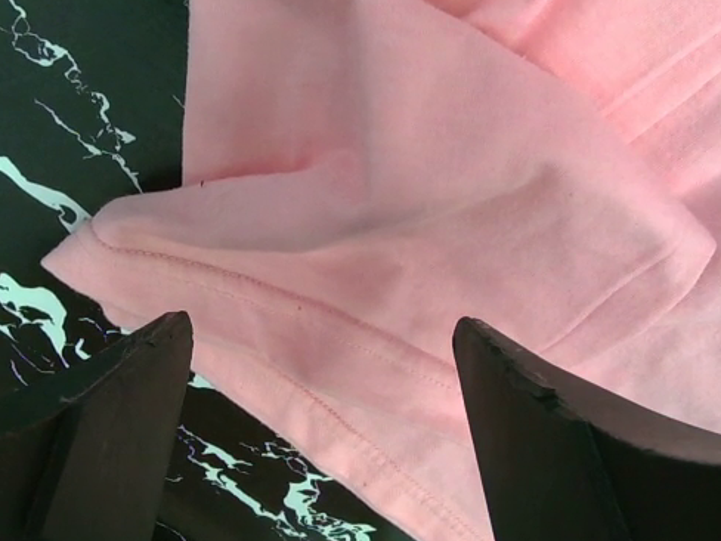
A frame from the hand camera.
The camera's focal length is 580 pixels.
the pink cloth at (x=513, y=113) lateral position vs fingertips (cm; use signs: + is right): 4.0
